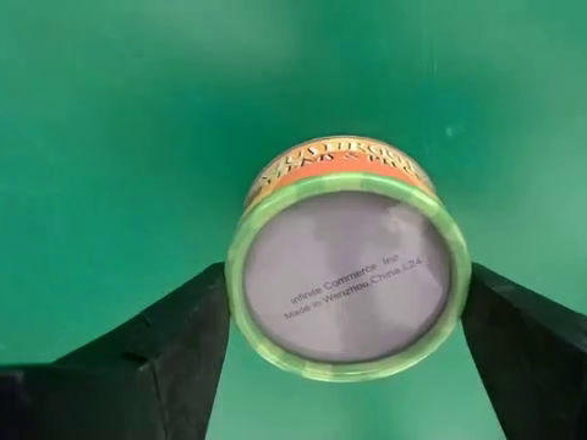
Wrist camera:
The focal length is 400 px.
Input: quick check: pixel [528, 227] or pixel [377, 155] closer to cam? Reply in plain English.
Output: That's pixel [377, 155].
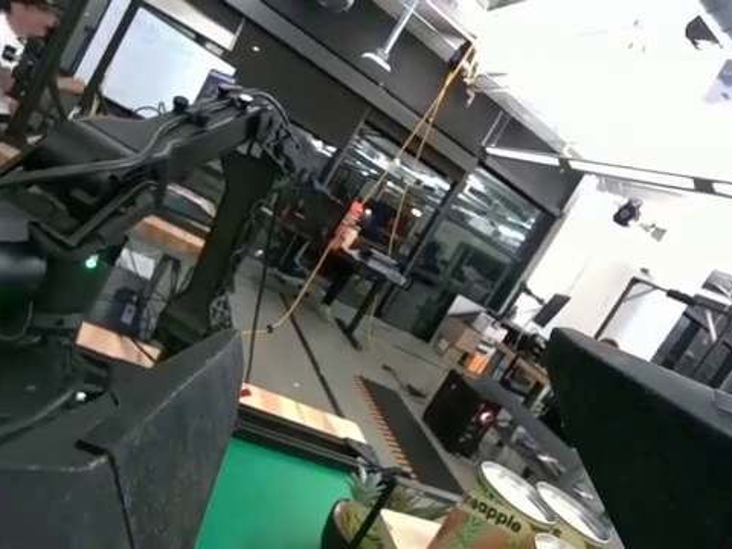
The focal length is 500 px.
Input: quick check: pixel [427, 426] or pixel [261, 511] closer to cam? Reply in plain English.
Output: That's pixel [261, 511].
